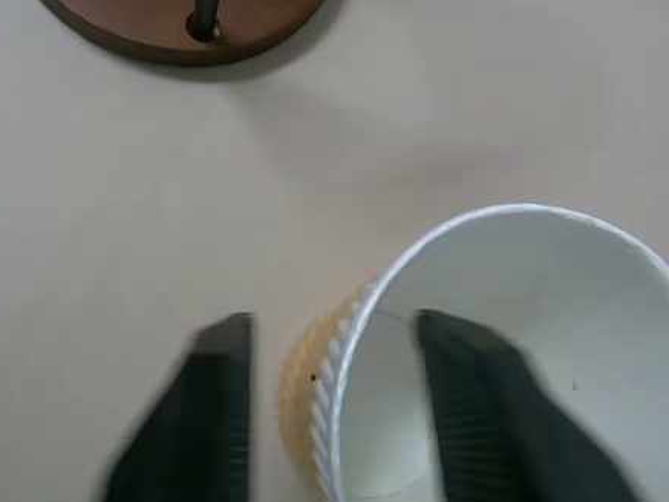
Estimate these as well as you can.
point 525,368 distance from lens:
78 millimeters
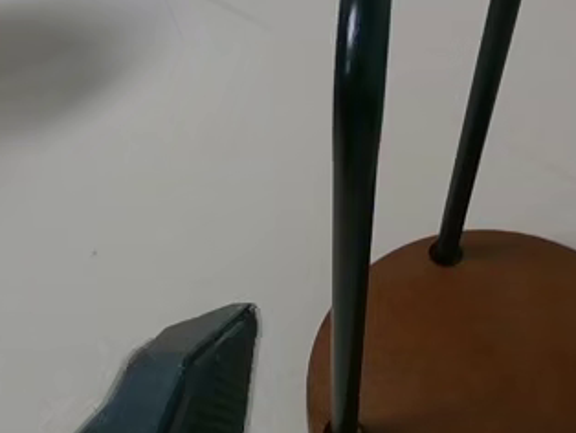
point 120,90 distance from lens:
280 millimeters
